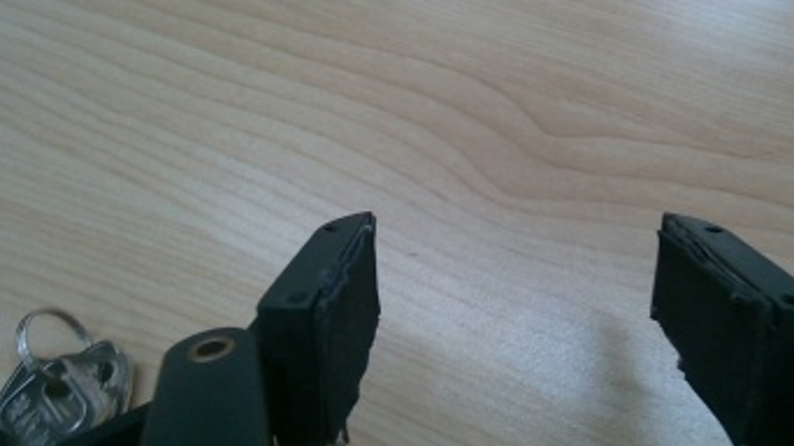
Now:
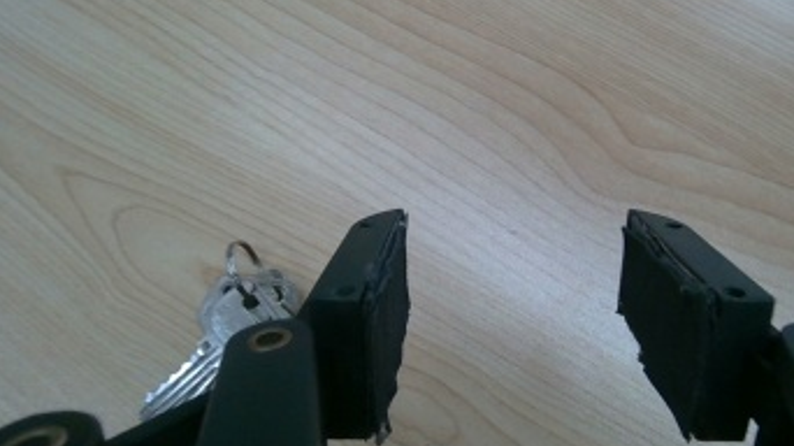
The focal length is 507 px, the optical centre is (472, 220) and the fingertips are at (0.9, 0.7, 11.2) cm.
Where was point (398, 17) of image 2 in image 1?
[271, 39]
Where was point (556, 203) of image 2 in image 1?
[462, 213]
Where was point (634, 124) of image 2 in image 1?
[548, 112]
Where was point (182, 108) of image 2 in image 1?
[12, 165]
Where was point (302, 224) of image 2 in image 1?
[149, 280]
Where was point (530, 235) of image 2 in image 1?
[434, 256]
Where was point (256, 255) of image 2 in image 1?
[82, 325]
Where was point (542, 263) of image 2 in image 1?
[450, 288]
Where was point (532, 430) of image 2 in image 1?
out of view
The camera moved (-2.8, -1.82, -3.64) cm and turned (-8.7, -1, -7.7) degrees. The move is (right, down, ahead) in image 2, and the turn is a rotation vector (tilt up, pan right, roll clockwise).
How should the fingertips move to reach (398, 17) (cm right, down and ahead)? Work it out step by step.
Match in image 1: (271, 39)
Lens distortion: small
With the camera's turn undone = (271, 39) rotated by (8.7, 1, 7.7) degrees = (300, -79)
Disparity in x = 300 − 398 = -98 px
Pixels from centre = 300 − 472 = -172 px
Depth = (focal length × move right − pixels from centre × move ahead) / disparity = (507 × (-2.8) − (-172) × (-3.64)) / (-98) = (-1419.6 − 626.08) / (-98) = -2045.68 / (-98) = 20.9 cm
Right of the camera = (x − centre x) × depth / focal length = (398 − 472) × 20.9 / 507 = -3.1 cm
Down from the camera = (y − centre y) × depth / focal length = (17 − 220) × 20.9 / 507 = -8.4 cm
Offset = (right, down, depth) − fingertips = (-3.1, -8.4, 20.9) − (0.9, 0.7, 11.2) = (-4.0, -9.1, 9.7) cm
Between the fingers? no
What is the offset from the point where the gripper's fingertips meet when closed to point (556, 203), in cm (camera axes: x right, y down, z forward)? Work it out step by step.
Match in image 1: (462, 213)
Lens distortion: small
With the camera's turn undone = (462, 213) rotated by (8.7, 1, 7.7) degrees = (477, 135)
Disparity in x = 477 − 556 = -79 px
Pixels from centre = 477 − 472 = 5 px
Depth = (focal length × move right − pixels from centre × move ahead) / disparity = (507 × (-2.8) − 5 × (-3.64)) / (-79) = (-1419.6 − (-18.2)) / (-79) = -1401.4 / (-79) = 17.7 cm
Right of the camera = (x − centre x) × depth / focal length = (556 − 472) × 17.7 / 507 = 2.9 cm
Down from the camera = (y − centre y) × depth / focal length = (203 − 220) × 17.7 / 507 = -0.6 cm
Offset = (right, down, depth) − fingertips = (2.9, -0.6, 17.7) − (0.9, 0.7, 11.2) = (2.0, -1.3, 6.5) cm
Between the fingers? no
